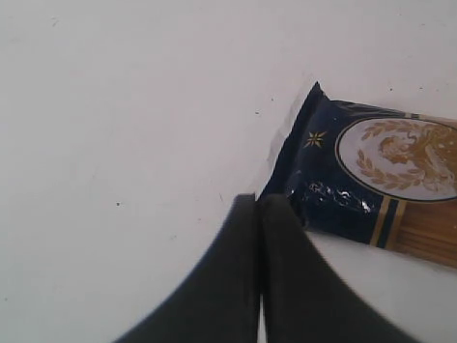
> Compute the distance between the fingertips and the spaghetti pack located at (448, 201). In inches, please.
5.2
